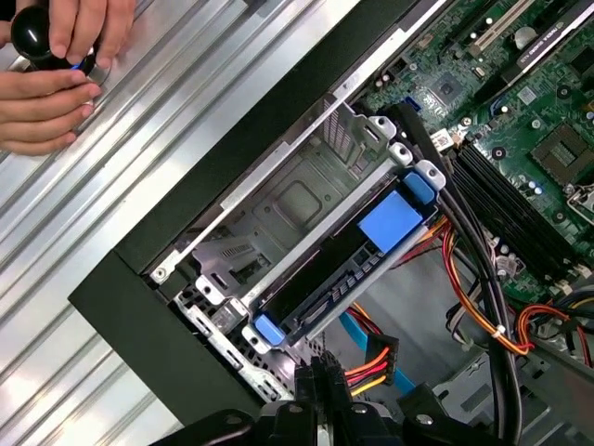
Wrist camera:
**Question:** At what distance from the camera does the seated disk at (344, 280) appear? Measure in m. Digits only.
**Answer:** 0.193

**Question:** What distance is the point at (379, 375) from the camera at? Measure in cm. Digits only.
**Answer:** 18.9

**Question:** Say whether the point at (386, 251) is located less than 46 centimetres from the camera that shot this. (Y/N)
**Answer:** Y.

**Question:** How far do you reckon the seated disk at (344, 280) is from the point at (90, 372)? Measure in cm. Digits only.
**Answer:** 31.4

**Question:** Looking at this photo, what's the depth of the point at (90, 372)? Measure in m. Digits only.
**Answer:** 0.366

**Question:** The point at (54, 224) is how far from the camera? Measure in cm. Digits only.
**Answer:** 36.6

